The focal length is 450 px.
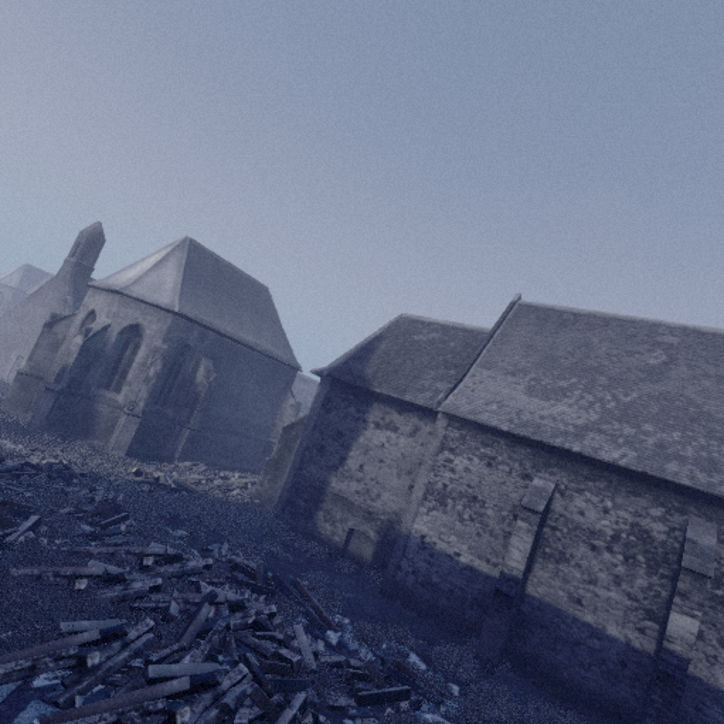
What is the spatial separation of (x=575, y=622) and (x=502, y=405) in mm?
7054

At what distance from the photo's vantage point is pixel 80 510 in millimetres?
13785

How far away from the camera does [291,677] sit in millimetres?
9251

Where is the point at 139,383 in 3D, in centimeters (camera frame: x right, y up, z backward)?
(-1079, -106, -2319)

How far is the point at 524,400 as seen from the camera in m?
16.3

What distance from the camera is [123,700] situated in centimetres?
699

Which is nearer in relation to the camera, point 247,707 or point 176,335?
point 247,707

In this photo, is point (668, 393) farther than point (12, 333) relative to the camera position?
No

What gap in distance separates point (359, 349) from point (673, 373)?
13212 mm

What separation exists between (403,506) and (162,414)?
1428cm

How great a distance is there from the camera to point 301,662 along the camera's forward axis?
9212mm

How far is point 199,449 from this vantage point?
2683 cm

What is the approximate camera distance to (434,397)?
18050 mm

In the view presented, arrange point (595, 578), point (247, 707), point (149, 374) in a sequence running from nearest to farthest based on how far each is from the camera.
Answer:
point (247, 707) < point (595, 578) < point (149, 374)

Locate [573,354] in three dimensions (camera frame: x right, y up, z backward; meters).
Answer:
(8.41, 0.27, -17.35)

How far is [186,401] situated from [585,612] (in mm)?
21134

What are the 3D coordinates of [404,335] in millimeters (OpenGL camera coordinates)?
(2220, 1331, -22648)

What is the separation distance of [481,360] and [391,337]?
17.9 feet

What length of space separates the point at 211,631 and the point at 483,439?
33.8ft

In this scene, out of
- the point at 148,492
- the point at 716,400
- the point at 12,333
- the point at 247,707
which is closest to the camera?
the point at 247,707

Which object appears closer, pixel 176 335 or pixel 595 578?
pixel 595 578

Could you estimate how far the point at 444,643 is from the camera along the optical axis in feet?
42.0

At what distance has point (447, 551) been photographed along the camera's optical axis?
15465mm
